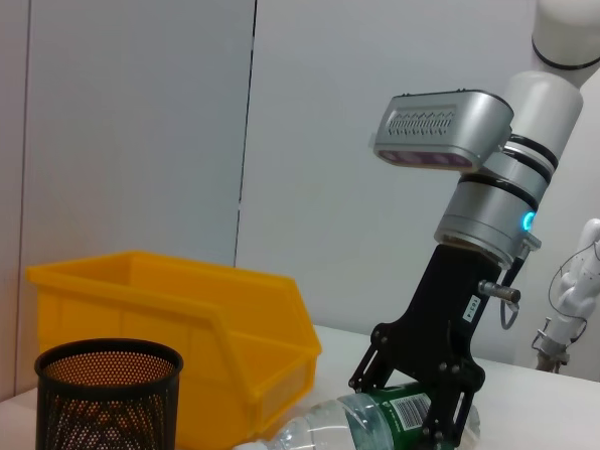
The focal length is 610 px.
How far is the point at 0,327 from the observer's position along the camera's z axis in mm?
514

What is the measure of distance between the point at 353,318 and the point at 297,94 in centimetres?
32.1

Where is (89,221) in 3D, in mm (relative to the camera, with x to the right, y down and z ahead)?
(-206, -3, 597)

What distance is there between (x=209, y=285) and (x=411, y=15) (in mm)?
445

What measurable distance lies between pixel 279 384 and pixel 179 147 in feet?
1.17

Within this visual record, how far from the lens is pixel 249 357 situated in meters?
0.57

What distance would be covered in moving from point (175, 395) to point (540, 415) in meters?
0.42

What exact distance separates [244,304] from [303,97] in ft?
1.22

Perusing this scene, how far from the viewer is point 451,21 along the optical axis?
0.78 m

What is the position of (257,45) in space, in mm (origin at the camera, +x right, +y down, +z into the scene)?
(-60, -250, 860)

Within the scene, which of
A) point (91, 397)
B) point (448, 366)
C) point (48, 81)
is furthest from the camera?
point (48, 81)

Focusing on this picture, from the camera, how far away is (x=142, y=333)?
46.4cm

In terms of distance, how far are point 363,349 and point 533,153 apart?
410 millimetres

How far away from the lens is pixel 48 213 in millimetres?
548

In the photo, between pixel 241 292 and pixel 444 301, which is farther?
pixel 241 292

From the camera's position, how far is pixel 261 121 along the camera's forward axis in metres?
0.87

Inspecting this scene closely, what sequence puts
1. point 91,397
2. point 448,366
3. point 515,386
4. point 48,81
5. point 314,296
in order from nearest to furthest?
point 91,397 < point 448,366 < point 48,81 < point 515,386 < point 314,296

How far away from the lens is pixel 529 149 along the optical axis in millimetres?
420

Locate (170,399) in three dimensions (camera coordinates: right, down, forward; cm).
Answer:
(-7.3, 9.9, 34.5)

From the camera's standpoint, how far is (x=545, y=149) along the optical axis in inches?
16.68

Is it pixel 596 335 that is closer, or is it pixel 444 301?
pixel 444 301

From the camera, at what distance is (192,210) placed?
2.532 feet

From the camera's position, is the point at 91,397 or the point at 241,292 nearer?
the point at 91,397
